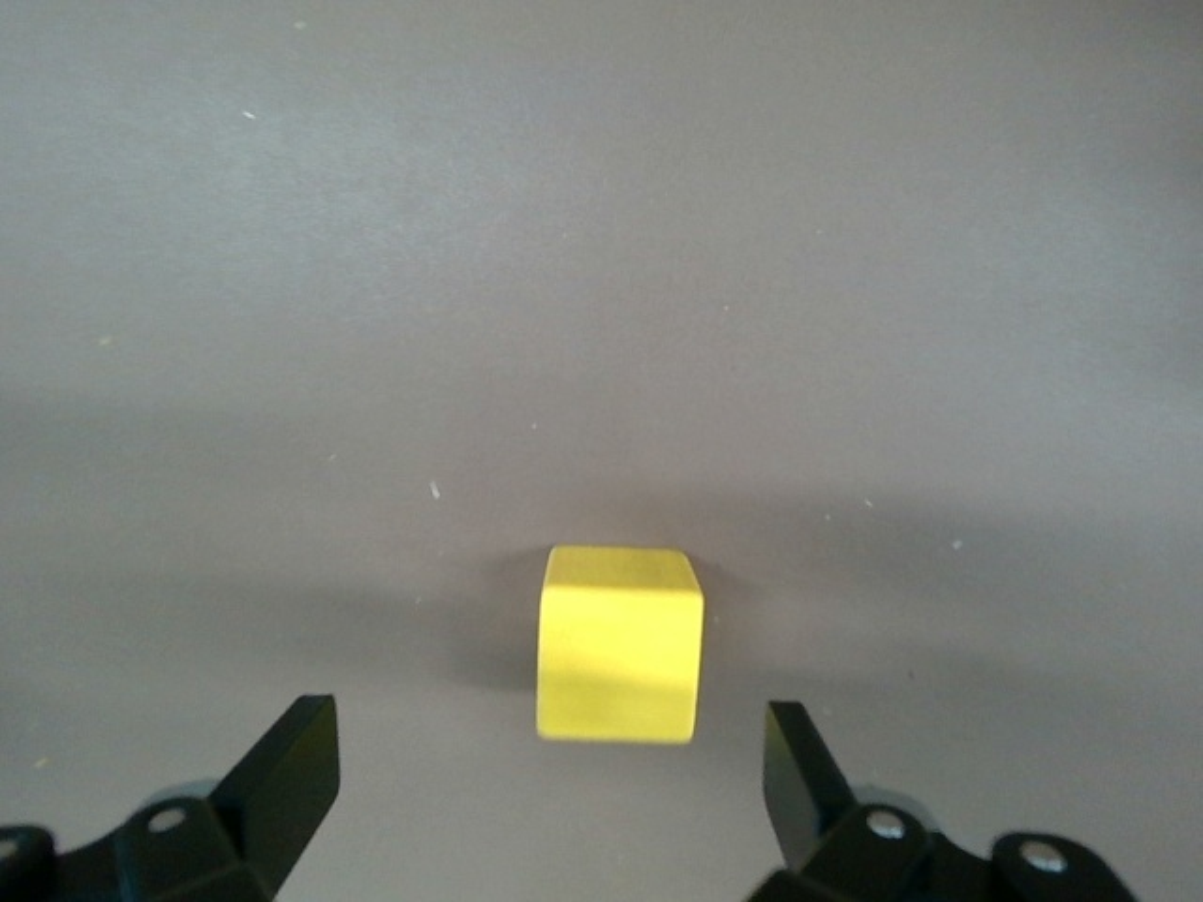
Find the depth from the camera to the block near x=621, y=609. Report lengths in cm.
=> around 22.0 centimetres
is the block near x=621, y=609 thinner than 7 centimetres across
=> yes
